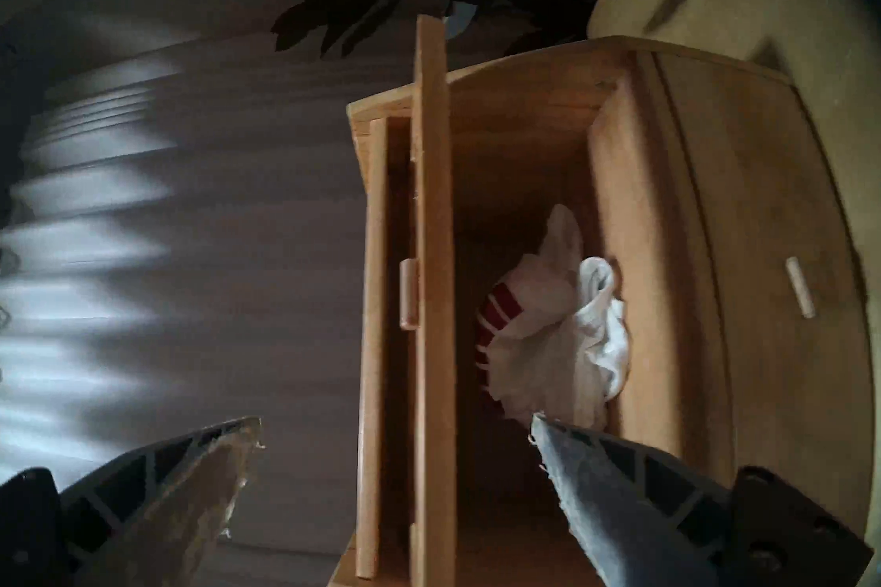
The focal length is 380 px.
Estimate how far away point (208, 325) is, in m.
1.172
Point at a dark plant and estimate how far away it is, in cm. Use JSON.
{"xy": [347, 0], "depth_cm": 105.2}
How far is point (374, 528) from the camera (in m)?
0.262
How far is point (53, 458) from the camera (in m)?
1.121
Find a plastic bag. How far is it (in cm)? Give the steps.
Position in the image: (551, 335)
Edges: (478, 312), (622, 319)
Apparent span = sqrt((622 - 478)**2 + (319 - 312)**2) = 144 px
Real span ~ 12.9 cm
Depth = focal length * real span / apparent span = 380 * 12.9 / 144 = 34.0 cm
